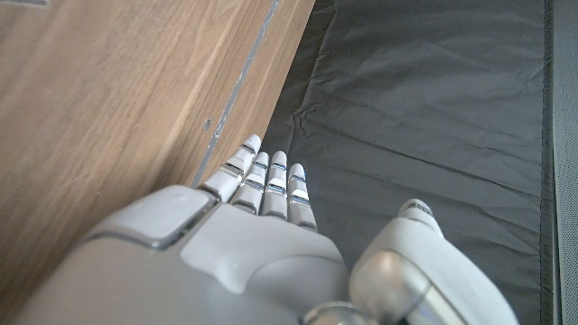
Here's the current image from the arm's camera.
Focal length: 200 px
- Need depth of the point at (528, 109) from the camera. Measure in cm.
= 65.6
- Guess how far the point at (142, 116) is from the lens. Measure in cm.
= 14.6
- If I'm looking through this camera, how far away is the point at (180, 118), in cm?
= 18.8
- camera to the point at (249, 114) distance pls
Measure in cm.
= 38.0
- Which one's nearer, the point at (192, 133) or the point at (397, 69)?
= point at (192, 133)
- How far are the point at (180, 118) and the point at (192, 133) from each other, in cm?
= 2.9
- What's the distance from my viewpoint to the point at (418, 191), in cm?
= 55.9
